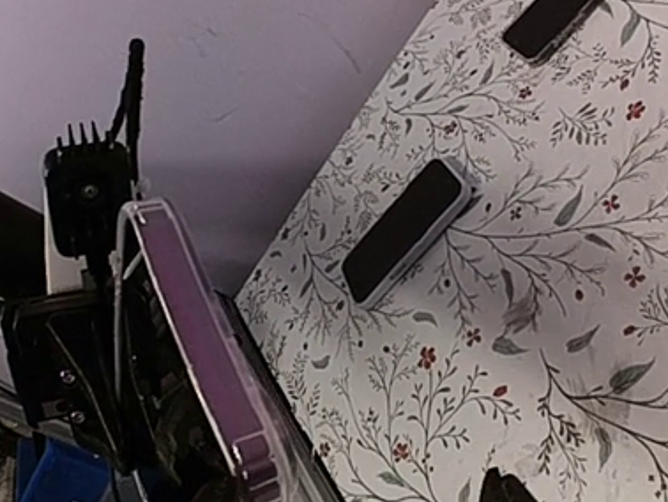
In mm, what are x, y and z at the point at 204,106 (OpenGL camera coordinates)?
(-166, 181, -740)

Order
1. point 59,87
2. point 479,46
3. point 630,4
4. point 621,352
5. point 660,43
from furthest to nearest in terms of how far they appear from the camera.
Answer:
point 59,87 → point 479,46 → point 630,4 → point 660,43 → point 621,352

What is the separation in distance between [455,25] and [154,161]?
40.9 cm

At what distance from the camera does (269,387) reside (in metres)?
0.623

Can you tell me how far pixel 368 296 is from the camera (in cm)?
54.4

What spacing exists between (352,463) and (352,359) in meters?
0.100

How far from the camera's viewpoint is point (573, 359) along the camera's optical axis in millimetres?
363

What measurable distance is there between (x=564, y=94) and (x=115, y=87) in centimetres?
51.6

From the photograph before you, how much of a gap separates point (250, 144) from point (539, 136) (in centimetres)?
41.9

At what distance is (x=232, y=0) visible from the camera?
0.702 metres

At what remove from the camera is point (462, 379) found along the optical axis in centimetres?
43.0

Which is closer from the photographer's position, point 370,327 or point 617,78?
point 617,78

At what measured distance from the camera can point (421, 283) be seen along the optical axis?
51.2 cm

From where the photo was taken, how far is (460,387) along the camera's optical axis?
426mm

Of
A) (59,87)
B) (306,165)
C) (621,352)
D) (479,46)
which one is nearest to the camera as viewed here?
(621,352)

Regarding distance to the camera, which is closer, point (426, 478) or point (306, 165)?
point (426, 478)

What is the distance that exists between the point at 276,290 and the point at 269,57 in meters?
0.300

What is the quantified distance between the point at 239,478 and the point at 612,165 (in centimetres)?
38.9

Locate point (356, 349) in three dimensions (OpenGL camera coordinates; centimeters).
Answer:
(2.0, -8.9, -54.2)

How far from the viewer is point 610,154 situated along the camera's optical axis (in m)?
0.406

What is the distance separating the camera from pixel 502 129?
515 mm

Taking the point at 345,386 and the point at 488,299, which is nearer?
the point at 488,299

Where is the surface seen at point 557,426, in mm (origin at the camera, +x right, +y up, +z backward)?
(138, -112, -350)
